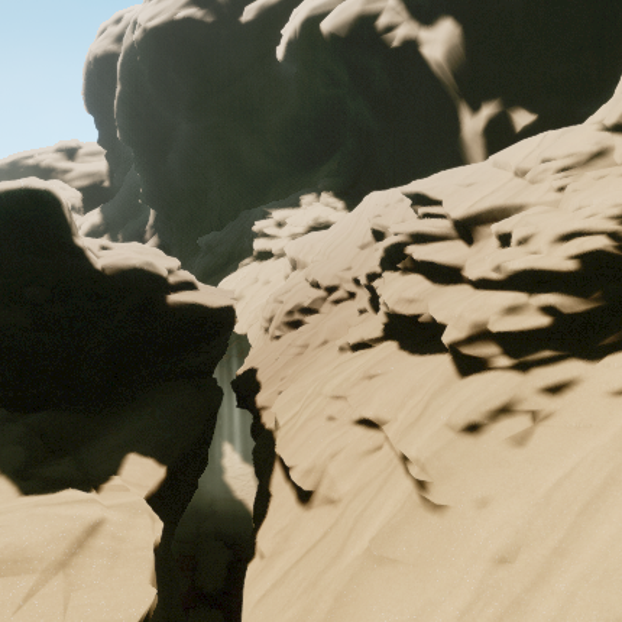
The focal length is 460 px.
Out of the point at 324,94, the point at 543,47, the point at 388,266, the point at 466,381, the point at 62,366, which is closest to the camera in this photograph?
the point at 466,381

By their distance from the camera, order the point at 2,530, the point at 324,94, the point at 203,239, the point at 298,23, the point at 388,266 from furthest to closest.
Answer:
the point at 203,239
the point at 324,94
the point at 298,23
the point at 388,266
the point at 2,530

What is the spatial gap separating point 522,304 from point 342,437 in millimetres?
4155

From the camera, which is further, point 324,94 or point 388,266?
point 324,94

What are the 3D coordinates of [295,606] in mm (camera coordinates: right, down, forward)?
(-238, 4559, 6913)

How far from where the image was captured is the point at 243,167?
46064mm

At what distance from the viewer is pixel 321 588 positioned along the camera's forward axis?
6.73 metres

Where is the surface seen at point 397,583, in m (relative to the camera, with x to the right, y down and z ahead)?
(1.12, 3.58, 5.91)

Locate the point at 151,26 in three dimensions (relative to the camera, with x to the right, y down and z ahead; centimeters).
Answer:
(-1655, -2923, 4904)

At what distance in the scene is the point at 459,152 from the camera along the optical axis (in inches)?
917

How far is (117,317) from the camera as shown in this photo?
11588mm

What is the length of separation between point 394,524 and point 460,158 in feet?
67.4

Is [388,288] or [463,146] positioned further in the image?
[463,146]

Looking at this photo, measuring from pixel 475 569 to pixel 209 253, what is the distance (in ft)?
127

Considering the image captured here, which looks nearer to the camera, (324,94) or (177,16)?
(324,94)

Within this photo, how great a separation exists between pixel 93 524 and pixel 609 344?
8.22m

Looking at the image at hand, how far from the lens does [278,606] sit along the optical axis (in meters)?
7.15

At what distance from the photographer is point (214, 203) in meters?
52.0

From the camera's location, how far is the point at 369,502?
24.1 ft

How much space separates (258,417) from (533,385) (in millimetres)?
8907

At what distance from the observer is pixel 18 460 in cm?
740

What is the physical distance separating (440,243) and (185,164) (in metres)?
48.1

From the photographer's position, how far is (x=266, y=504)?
9525mm
